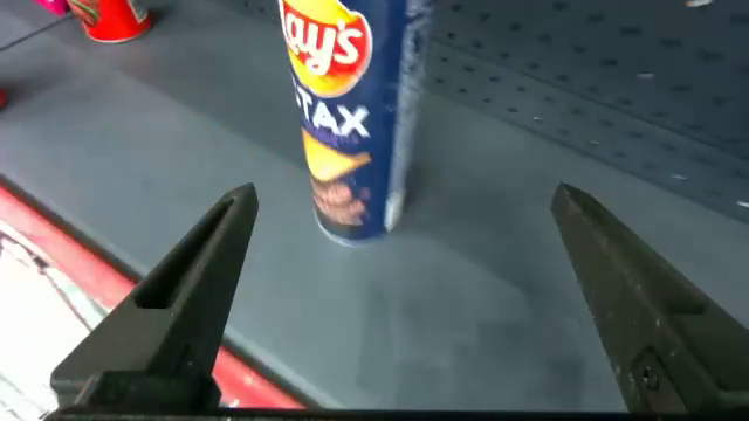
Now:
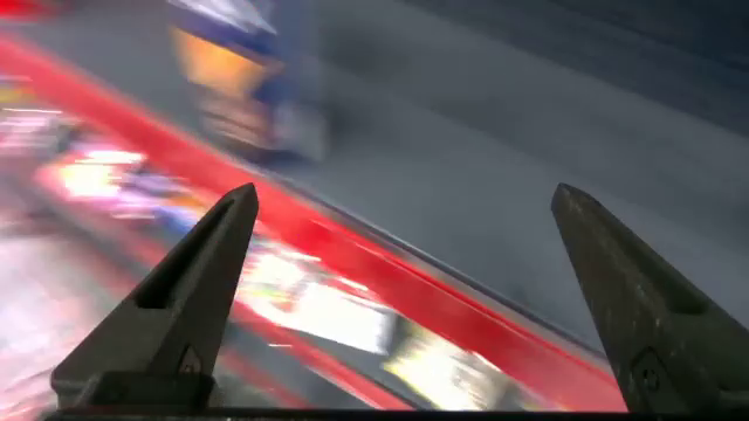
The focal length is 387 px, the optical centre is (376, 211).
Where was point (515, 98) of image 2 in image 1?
[511, 207]
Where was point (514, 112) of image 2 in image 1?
[509, 228]
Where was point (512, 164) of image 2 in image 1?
[501, 308]
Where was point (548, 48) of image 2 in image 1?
[553, 135]
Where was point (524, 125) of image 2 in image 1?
[521, 247]
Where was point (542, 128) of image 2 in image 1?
[542, 249]
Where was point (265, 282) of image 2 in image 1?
hidden
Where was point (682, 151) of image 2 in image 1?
[718, 273]
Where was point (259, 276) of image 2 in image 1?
hidden
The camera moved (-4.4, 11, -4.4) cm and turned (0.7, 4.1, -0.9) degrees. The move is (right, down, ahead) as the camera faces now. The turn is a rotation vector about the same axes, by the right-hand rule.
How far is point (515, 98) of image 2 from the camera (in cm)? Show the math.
In image 1: (511, 207)
Lens distortion: small
With the camera's turn undone = (511, 207) rotated by (-0.7, -4.1, 0.9) degrees = (481, 214)
Shift in y = 214 − 98 = 116 px
Pixels from centre = 214 − 211 = 3 px
Depth = (focal length × move down − pixels from centre × move ahead) ÷ shift = (387 × 11 − 3 × (-4.4)) ÷ 116 = (4257 − (-13.2)) ÷ 116 = 4270.2 ÷ 116 = 36.8 cm
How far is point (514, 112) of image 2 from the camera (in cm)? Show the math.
In image 1: (509, 228)
Lens distortion: small
With the camera's turn undone = (509, 228) rotated by (-0.7, -4.1, 0.9) degrees = (478, 234)
Shift in y = 234 − 112 = 122 px
Pixels from centre = 234 − 211 = 23 px
Depth = (focal length × move down − pixels from centre × move ahead) ÷ shift = (387 × 11 − 23 × (-4.4)) ÷ 122 = (4257 − (-101.2)) ÷ 122 = 4358.2 ÷ 122 = 35.7 cm
